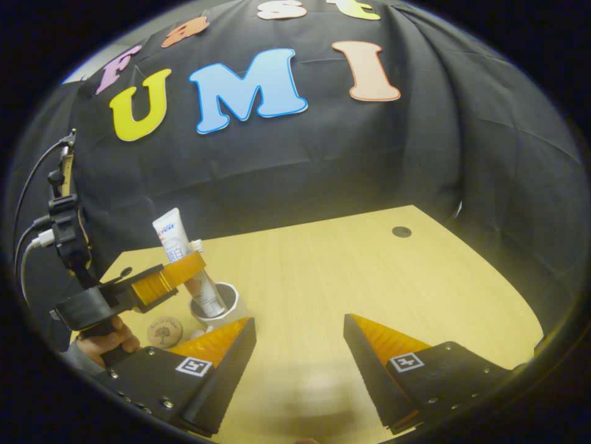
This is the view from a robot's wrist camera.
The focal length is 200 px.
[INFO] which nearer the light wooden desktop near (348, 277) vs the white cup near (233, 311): white cup
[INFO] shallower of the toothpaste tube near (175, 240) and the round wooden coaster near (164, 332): toothpaste tube
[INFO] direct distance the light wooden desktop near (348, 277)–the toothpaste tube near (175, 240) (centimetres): 30
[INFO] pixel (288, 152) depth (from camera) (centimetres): 58
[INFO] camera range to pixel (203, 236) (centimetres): 69
